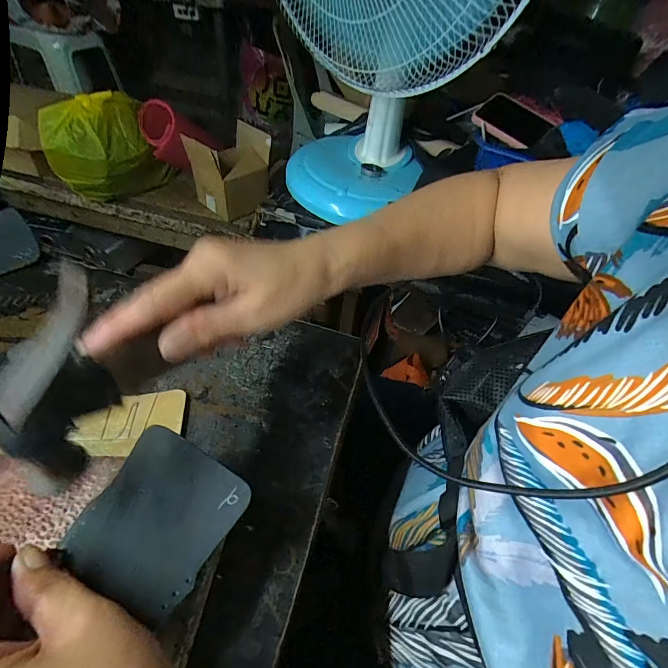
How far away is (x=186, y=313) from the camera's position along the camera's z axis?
0.705 feet

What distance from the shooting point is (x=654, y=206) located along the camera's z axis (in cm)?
20.1

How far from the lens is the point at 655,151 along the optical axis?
0.206m

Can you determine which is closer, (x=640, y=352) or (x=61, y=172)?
(x=640, y=352)

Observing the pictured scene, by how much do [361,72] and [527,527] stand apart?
568mm

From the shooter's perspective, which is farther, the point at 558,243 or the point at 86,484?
the point at 558,243

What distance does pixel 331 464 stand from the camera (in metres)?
0.297

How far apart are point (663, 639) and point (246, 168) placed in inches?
41.60

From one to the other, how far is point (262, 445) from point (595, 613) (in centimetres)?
22.1

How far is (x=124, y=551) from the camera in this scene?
0.215 meters

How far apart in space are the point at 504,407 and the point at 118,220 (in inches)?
43.27

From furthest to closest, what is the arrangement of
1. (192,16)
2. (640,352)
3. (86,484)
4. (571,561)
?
(192,16) > (86,484) > (571,561) > (640,352)

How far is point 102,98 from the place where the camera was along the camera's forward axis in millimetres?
877

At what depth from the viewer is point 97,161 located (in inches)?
33.53

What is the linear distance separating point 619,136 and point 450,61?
29.5 centimetres

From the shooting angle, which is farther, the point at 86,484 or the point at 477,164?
the point at 477,164

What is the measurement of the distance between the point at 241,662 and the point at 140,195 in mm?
1043

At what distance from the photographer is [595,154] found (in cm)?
24.4

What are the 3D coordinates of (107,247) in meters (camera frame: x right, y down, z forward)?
(-0.666, -0.255, 1.134)

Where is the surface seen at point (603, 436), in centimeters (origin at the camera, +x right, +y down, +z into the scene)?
(14.3, 5.4, 20.4)

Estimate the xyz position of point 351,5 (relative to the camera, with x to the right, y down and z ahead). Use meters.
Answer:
(0.021, -0.396, 0.465)

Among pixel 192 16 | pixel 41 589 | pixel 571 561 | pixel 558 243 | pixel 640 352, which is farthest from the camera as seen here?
pixel 192 16

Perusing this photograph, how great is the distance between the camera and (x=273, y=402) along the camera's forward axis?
1.071ft
